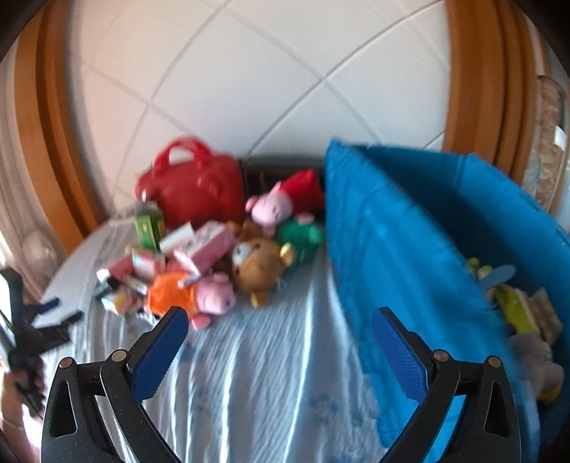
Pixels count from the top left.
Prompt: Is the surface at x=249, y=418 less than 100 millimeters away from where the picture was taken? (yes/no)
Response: No

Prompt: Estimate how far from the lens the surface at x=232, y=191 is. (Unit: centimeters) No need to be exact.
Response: 56 centimeters

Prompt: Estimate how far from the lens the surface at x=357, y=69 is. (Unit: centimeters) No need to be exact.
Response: 56 centimeters

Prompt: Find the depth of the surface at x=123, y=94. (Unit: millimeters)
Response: 490 millimeters

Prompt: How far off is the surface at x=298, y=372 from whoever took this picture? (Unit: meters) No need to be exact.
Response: 0.32 meters

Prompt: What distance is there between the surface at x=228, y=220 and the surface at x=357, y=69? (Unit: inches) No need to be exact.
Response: 25 inches

